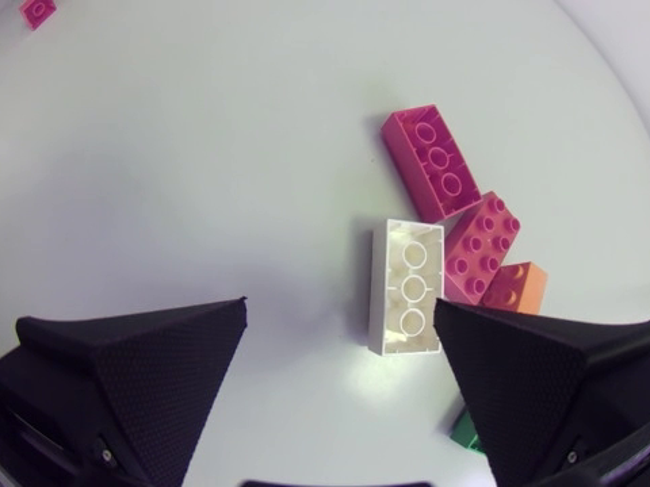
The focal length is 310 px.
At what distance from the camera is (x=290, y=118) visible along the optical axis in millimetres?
161

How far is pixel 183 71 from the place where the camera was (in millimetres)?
152

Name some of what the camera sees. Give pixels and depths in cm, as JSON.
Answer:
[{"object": "long red brick", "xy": [431, 160], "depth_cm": 15.1}, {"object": "orange brick", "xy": [516, 287], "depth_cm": 14.5}, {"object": "white brick", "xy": [405, 287], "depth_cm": 14.3}, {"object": "shorter red brick", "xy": [481, 244], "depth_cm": 14.8}]

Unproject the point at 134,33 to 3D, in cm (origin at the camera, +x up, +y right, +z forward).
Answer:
(14.5, -13.9, 14.9)

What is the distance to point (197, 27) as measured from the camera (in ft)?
0.521

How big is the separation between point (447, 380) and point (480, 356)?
96 millimetres

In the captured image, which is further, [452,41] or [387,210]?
[452,41]

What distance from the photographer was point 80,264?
0.412ft

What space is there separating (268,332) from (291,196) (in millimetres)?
68

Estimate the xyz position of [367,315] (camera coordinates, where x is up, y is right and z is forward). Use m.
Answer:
(-0.037, 0.021, 0.153)

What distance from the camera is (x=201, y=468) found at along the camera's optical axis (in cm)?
12.2

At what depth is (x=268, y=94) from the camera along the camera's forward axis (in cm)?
16.1

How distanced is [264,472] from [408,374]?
96mm

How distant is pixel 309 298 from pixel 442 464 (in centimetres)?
13.9

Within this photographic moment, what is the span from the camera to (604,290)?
0.663 feet

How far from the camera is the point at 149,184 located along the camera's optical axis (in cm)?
14.0
